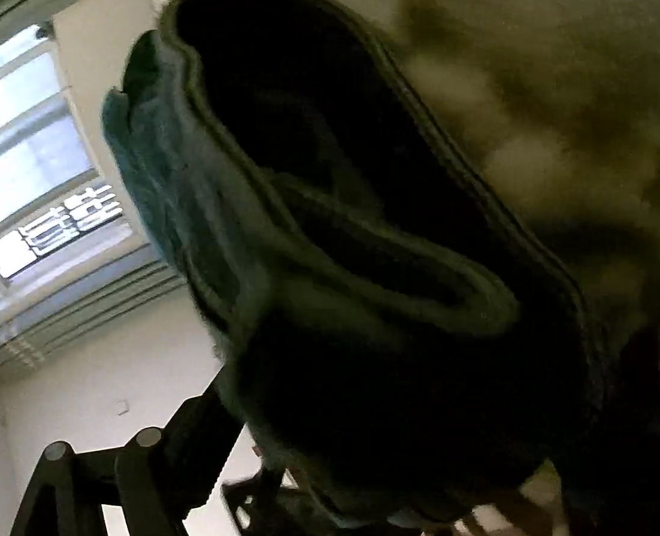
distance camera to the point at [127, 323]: 234 centimeters
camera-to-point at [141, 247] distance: 216 centimeters
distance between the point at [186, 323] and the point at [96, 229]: 89 centimeters
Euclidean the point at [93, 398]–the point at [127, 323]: 61 centimeters
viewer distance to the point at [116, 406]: 204 centimeters
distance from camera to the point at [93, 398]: 207 centimeters
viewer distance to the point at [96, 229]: 210 centimeters
